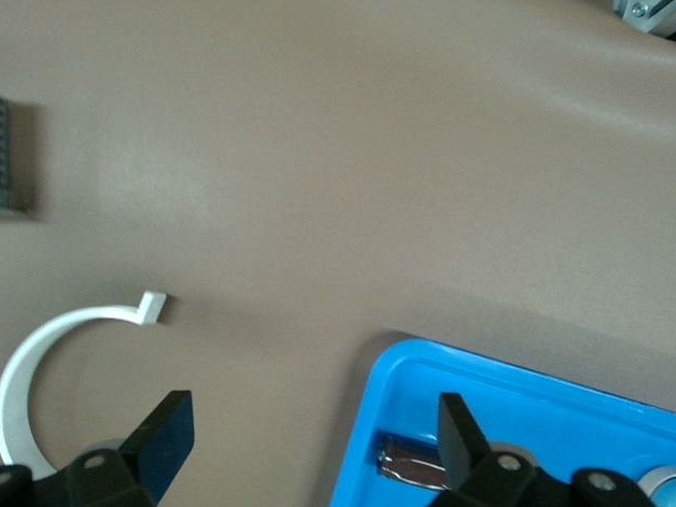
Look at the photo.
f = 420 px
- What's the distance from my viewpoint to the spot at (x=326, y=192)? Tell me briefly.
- Looks like 34.4 centimetres.
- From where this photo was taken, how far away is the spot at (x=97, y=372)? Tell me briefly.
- 34.2 centimetres, roughly.
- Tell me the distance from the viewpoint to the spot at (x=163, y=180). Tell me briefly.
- Maybe 34.5 centimetres.
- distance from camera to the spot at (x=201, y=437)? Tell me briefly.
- About 34.0 centimetres from the camera.
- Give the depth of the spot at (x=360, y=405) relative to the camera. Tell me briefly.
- 34.0 centimetres or so.
